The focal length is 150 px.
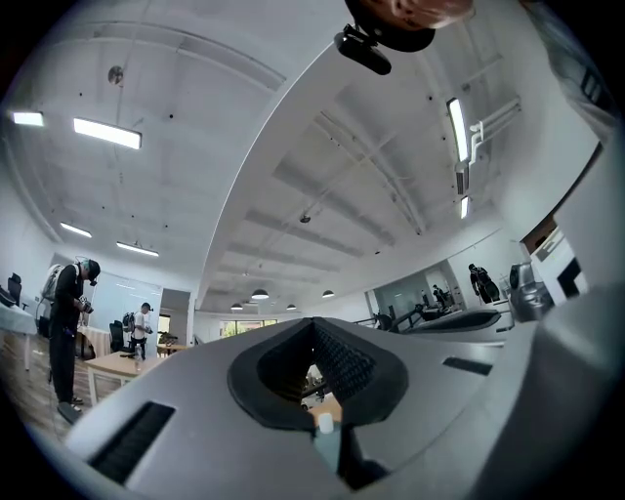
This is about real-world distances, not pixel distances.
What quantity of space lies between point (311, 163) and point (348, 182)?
900mm

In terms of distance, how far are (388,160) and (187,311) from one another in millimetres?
6456

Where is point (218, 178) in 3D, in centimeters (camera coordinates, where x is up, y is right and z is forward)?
(131.2, -175.7, 237.3)

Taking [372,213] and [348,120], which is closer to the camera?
[348,120]

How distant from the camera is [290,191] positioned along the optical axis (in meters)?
3.023

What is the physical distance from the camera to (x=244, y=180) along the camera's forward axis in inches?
37.72

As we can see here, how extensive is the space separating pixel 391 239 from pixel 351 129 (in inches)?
181.94

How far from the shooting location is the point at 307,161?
2.388 meters

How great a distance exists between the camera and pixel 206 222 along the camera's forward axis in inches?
127.87

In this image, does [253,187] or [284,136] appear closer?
[284,136]

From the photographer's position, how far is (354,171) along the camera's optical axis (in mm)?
2647

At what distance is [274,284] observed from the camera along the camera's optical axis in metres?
7.150

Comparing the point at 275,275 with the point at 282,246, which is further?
the point at 275,275

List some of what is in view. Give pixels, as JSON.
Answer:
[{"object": "cup", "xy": [323, 422]}, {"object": "dish", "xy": [327, 451]}]

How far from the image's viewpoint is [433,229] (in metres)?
4.588

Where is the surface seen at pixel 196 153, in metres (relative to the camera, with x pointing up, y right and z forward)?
(1.573, -1.916, 1.854)

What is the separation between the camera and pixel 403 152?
7.124 feet

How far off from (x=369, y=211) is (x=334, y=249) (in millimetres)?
1965
